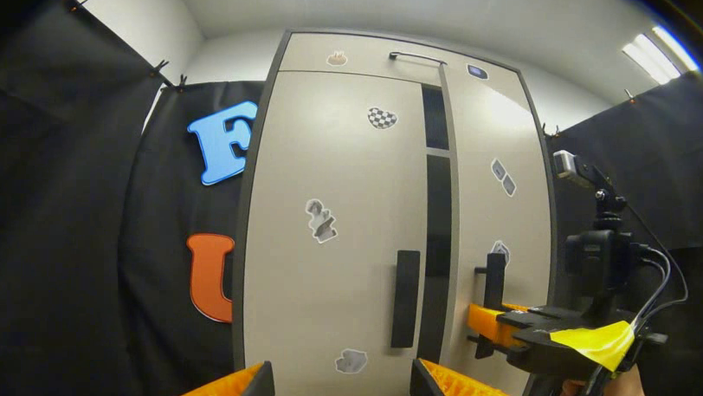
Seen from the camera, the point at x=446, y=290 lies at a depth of 356 mm.
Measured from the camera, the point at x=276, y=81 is 420 mm away.
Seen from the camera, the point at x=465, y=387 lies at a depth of 91 mm.
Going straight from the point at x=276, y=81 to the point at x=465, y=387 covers 494 mm.
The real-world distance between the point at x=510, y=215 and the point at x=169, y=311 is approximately 928 mm.
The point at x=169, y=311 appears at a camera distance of 656 mm.
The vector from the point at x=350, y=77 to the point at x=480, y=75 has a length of 277 mm.
